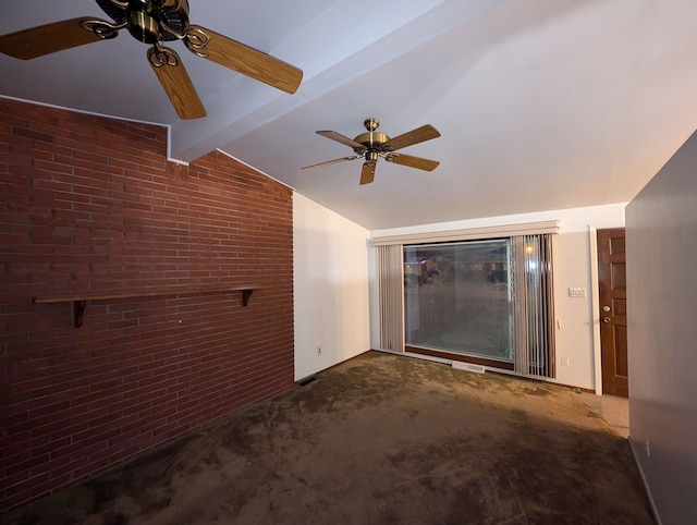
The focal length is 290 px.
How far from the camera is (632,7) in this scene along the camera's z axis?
1.27m

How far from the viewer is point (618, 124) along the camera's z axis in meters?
1.96

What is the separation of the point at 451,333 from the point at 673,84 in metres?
3.49

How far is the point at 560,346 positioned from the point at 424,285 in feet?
6.21

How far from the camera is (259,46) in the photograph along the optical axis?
1.66 m

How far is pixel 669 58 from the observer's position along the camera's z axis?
1.47 meters

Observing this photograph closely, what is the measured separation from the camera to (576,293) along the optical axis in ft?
11.1

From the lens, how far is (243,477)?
6.75 feet

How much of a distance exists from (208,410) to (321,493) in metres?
1.46

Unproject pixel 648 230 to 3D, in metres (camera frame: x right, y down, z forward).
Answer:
(1.81, -0.19, 1.75)

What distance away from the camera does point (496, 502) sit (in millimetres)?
1800

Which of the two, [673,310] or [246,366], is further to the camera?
[246,366]

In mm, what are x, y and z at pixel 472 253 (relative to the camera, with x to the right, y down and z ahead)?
(1789, -134, 4211)

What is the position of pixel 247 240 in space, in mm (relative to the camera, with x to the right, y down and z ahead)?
(-1102, -244, 3182)

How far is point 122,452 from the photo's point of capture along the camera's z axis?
225 cm

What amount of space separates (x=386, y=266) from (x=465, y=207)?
1663mm

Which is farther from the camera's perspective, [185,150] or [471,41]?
[185,150]

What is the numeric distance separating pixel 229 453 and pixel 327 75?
2.75 m

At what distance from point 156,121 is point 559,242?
4.38 metres

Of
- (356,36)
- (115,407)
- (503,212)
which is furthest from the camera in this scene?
(503,212)

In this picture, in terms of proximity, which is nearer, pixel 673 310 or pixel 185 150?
pixel 673 310

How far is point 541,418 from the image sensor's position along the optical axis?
2729 millimetres

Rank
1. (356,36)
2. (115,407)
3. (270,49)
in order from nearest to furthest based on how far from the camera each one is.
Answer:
(356,36)
(270,49)
(115,407)
